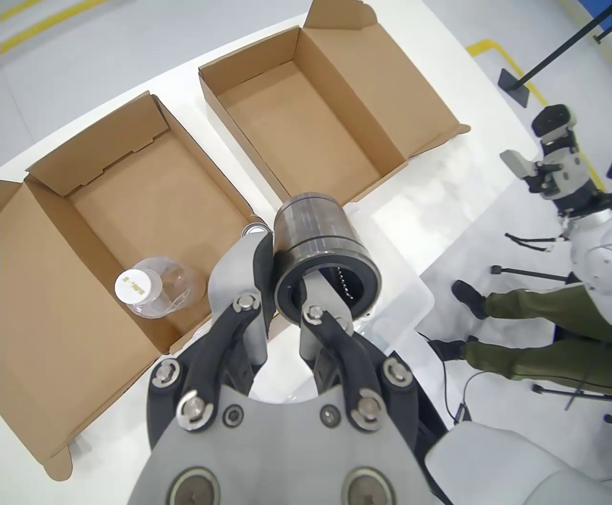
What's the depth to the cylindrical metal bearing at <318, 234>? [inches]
4.7
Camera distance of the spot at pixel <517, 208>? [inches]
58.4
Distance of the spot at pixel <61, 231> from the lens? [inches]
11.2
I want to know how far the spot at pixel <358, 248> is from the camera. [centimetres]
11.4
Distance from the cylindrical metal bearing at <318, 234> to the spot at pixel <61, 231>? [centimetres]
36.0
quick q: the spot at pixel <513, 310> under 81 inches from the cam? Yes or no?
Yes.
